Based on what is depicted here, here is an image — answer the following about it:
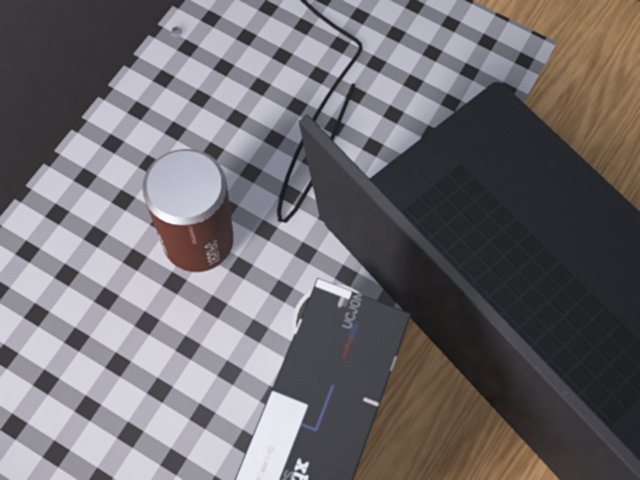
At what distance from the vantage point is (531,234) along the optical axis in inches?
28.64

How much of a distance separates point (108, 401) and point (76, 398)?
0.027 metres

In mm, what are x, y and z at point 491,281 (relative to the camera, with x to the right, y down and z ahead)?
(157, 38, 708)

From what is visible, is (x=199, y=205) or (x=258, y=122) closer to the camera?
(x=199, y=205)

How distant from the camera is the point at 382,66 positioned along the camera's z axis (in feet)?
2.632

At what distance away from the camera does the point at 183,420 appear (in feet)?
2.166

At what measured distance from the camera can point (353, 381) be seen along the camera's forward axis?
39.4cm

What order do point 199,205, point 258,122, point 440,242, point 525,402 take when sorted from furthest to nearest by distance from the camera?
point 258,122 → point 440,242 → point 199,205 → point 525,402

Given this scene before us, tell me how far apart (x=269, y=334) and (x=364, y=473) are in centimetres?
14.5

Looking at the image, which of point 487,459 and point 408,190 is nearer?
point 487,459

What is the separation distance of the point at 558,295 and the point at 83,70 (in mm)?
846

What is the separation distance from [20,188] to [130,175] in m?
0.601

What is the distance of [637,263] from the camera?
0.724 metres

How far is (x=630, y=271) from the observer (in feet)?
2.363

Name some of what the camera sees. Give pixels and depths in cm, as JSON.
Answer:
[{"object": "laptop", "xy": [519, 259], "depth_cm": 71.7}]

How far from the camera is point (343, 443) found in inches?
15.05

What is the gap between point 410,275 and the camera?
57.1 centimetres

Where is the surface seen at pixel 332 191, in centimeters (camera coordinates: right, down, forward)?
(1.0, -3.7, 58.9)
